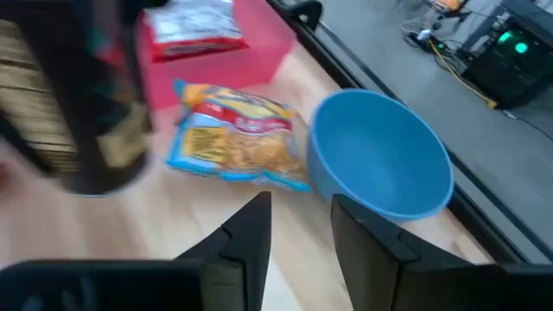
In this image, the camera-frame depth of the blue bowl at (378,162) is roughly 0.337 meters.
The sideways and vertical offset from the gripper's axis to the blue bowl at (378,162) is 0.111 meters right and 0.069 meters down.
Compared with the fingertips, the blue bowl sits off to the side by 0.111 meters right.
